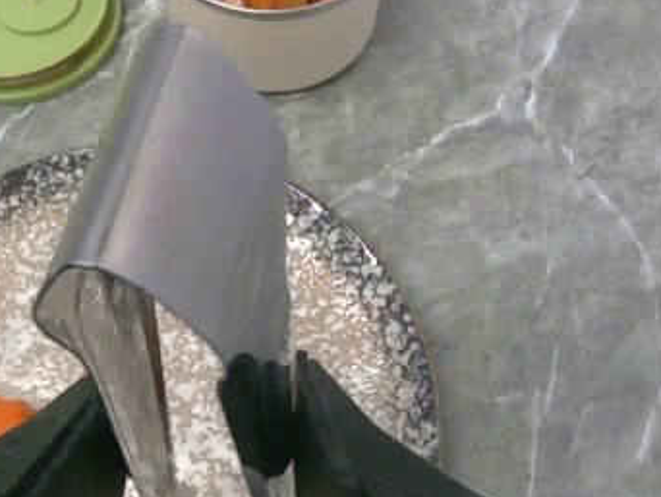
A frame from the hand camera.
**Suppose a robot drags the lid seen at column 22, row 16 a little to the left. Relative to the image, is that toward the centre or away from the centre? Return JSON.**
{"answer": "away from the centre"}

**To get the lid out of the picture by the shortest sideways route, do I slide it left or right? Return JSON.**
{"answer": "left"}

